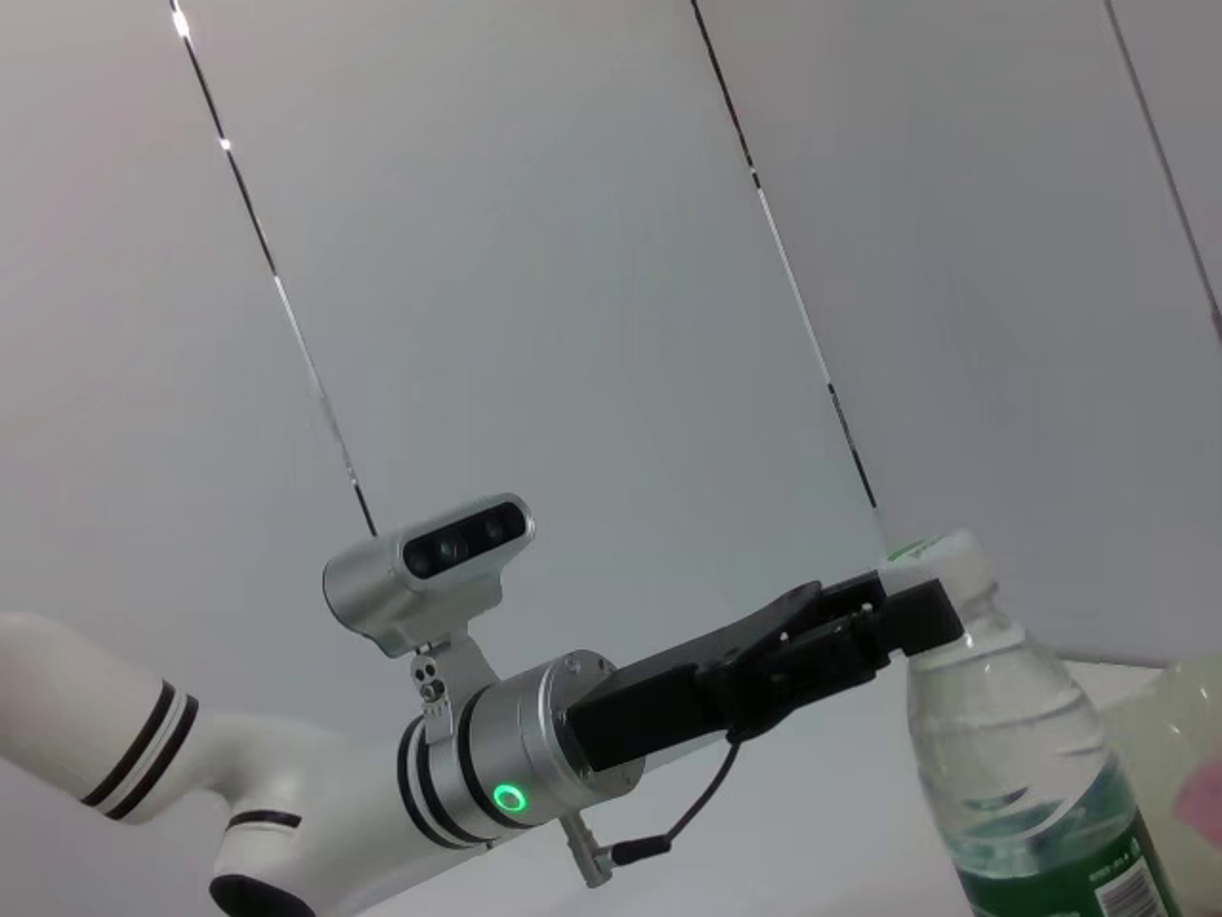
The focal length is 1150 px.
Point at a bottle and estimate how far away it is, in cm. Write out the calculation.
Pixel: (1028, 793)
Opposite edges: (923, 781), (1094, 711)
Apparent size = √((1094 - 923)² + (781 - 711)²) = 185 px
Actual size ≈ 5.8 cm
Distance from the camera = focal length × actual size / apparent size = 1150 × 5.8 / 185 = 36.1 cm
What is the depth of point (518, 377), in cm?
91.2
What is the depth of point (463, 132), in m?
0.91
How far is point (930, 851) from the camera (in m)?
0.60
